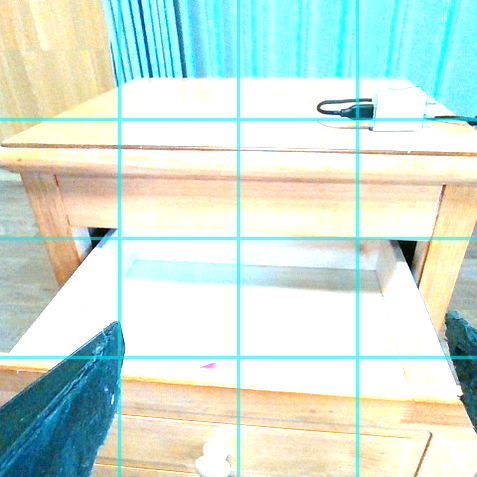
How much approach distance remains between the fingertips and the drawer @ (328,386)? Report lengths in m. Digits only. 0.096
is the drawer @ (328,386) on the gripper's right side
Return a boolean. True
